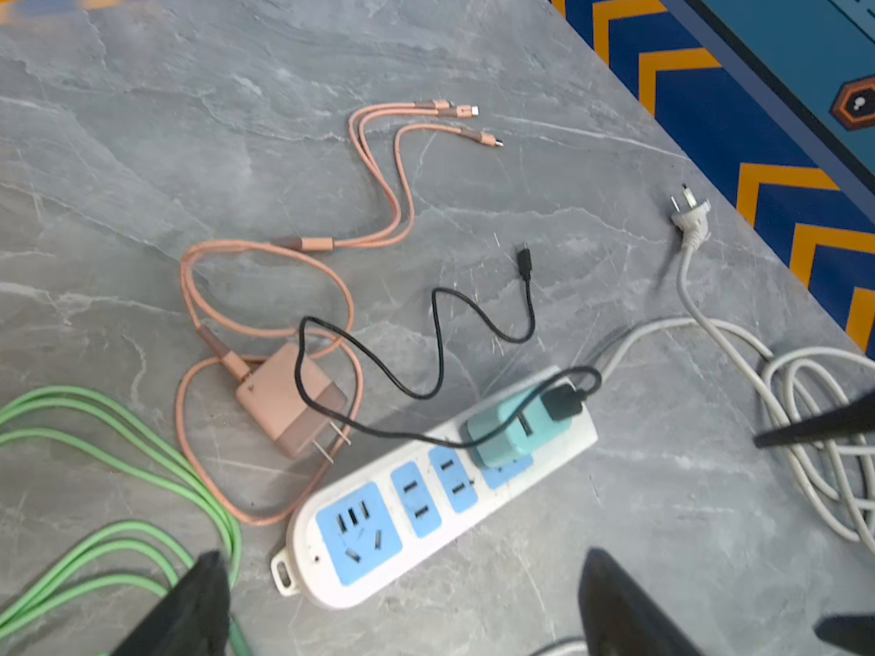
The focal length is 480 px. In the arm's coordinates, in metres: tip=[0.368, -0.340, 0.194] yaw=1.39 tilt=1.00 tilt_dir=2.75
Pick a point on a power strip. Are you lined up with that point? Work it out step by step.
Power strip: at (373, 522)
Going straight down, the gripper lands at: (307, 581)
Offset right in the image ≈ 0.030 m
Offset up in the image ≈ 0.024 m
Image right, in the arm's axes = (cos(yaw), sin(yaw)) = (cos(1.39), sin(1.39)) = (0.180, 0.984)
Image up, in the arm's axes = (-sin(yaw), cos(yaw)) = (-0.984, 0.180)
Move = offset right * image right + offset up * image up = 0.030 * (0.180, 0.984) + 0.024 * (-0.984, 0.180) = (-0.018, 0.034) m
Goal = tip + move = (0.368, -0.340) + (-0.018, 0.034) = (0.350, -0.306) m
Distance to move = sqrt((-0.018)^2 + 0.034^2) = 0.038 m
Lined up (within 0.02 m)? 0.038 >= 0.02, so no
